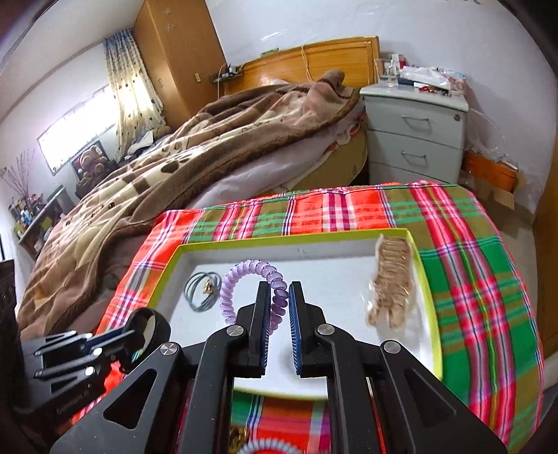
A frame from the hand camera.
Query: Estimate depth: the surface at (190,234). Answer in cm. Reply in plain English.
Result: Around 32.0 centimeters.
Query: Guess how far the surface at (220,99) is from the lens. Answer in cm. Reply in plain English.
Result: It's 115.2 centimeters away.
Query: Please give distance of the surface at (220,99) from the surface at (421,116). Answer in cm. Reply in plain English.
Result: About 116.0 centimeters, straight-line.
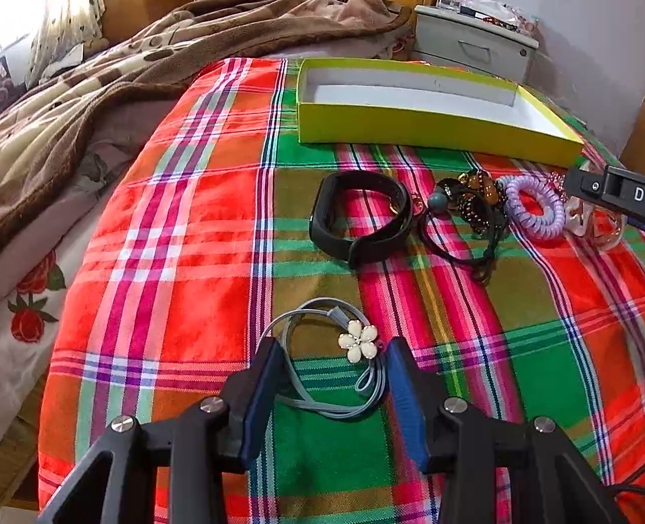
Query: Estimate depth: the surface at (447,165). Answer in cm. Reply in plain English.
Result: Around 21.6 centimeters.
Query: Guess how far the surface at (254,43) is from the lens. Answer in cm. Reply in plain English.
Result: It's 49.2 centimeters away.
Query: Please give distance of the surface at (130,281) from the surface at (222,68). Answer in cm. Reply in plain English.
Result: About 35.1 centimeters, straight-line.
